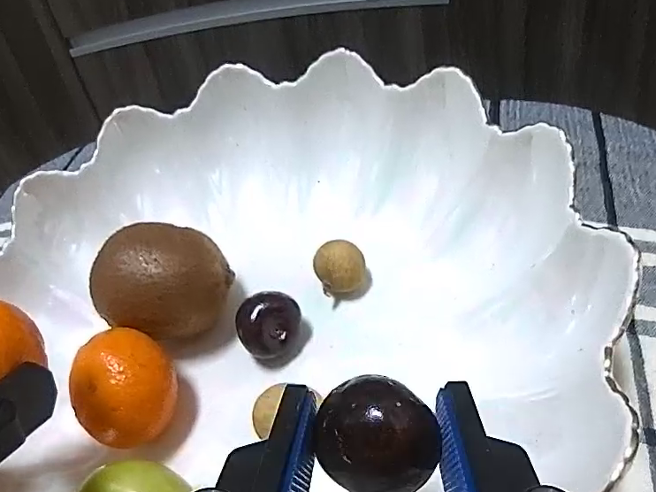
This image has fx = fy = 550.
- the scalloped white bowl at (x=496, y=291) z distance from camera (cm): 21.6
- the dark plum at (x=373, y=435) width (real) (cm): 2.7
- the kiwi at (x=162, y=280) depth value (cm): 20.7
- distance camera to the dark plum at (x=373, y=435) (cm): 10.3
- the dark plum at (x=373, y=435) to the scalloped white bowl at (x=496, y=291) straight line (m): 0.125
